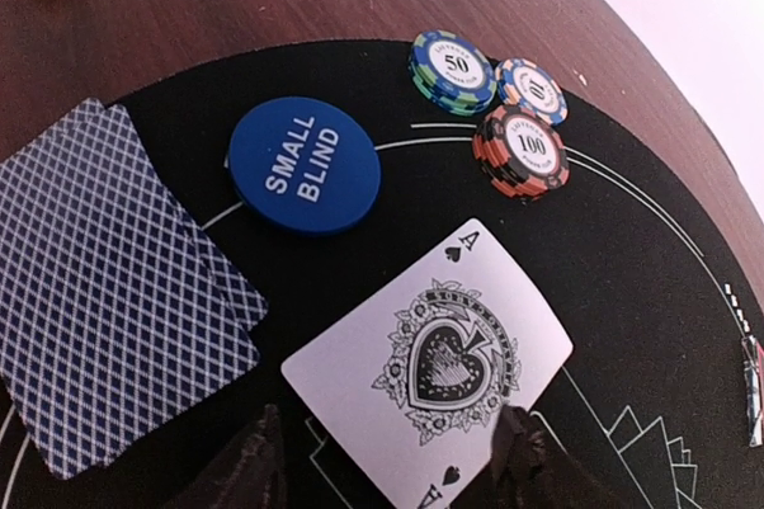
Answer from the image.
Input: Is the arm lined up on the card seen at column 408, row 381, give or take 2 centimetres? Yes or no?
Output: Yes.
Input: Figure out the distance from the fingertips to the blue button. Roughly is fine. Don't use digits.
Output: Eight centimetres.
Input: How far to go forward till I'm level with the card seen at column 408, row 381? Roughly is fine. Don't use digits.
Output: Two centimetres.
